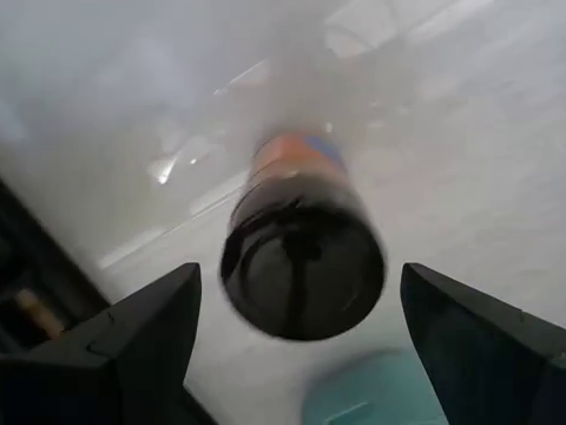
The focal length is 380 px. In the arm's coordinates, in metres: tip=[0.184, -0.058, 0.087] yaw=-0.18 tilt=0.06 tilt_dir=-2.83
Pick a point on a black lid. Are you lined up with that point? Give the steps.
Black lid: at (302, 266)
Going straight down, the gripper lands at: (305, 282)
Offset right in the image: about -0.002 m
Offset up in the image: about 0.010 m
Image right, in the arm's axes = (cos(yaw), sin(yaw)) = (cos(-0.18), sin(-0.18)) = (0.984, -0.179)
Image up, in the arm's axes = (-sin(yaw), cos(yaw)) = (0.179, 0.984)
Move = offset right * image right + offset up * image up = -0.002 * (0.984, -0.179) + 0.010 * (0.179, 0.984) = (0.000, 0.010) m
Goal = tip + move = (0.184, -0.058) + (0.000, 0.010) = (0.184, -0.048) m
Length of the move = sqrt(0.000^2 + 0.010^2) = 0.010 m
Lined up (within 0.02 m)? 0.010 < 0.02, so yes
